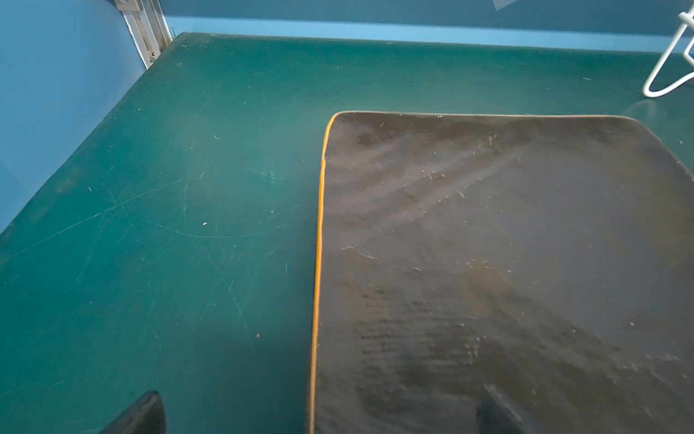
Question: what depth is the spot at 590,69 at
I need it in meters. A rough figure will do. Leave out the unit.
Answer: 0.32

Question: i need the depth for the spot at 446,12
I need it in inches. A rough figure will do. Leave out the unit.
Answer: 13

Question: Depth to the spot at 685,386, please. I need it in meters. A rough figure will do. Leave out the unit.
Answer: 0.13

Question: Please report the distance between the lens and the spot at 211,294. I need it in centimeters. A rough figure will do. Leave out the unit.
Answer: 17

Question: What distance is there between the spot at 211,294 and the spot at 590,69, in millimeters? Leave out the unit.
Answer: 382

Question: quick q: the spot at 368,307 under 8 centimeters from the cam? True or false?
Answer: false

